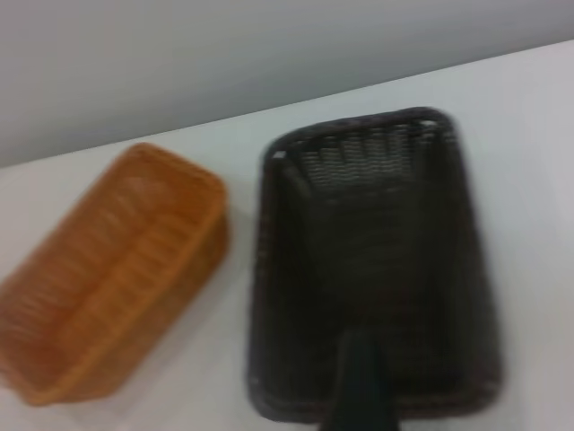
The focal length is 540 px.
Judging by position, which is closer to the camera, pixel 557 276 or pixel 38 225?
pixel 557 276

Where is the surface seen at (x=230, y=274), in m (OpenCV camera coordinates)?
(-0.057, 0.059, 0.591)

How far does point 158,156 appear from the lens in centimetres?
60.0

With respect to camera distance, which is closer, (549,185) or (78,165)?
(549,185)

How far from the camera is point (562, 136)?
54.0 centimetres

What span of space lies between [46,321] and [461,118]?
0.508m

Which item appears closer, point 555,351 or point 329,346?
point 555,351

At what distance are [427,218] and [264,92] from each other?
13.82 inches

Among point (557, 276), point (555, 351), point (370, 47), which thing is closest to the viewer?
point (555, 351)

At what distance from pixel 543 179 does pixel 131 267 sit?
1.470 ft

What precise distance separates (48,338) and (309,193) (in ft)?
1.082

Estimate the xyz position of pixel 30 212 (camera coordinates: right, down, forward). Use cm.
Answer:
(-36.0, -1.1, 78.9)

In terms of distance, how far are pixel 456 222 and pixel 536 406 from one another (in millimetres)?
152

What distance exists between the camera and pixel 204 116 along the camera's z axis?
2.695 feet

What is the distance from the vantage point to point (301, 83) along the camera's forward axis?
763mm

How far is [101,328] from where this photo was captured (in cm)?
60.2

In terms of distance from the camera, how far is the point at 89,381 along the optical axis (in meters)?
0.507

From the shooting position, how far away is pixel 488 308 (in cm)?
39.4

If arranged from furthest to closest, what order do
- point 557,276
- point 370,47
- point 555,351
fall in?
1. point 370,47
2. point 557,276
3. point 555,351

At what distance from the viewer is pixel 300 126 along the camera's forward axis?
683 mm

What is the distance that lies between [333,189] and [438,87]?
0.181 m

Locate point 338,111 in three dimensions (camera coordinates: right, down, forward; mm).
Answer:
(70, -134, 674)

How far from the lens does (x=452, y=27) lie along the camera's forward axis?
67.7 cm
